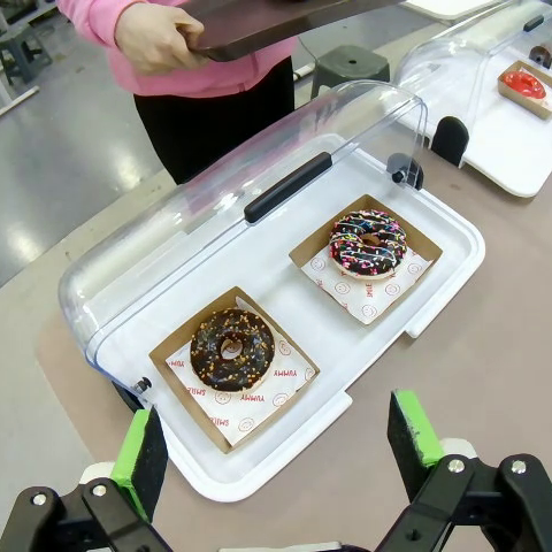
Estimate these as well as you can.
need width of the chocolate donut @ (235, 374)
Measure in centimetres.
Maybe 9.0 cm.

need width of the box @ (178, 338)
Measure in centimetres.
Maybe 13.7 cm.

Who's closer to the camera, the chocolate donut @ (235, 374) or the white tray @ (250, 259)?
The chocolate donut is in front.

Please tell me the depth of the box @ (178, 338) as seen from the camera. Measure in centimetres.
It's roughly 46.2 cm from the lens.

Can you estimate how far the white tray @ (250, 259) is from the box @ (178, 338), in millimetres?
138 mm

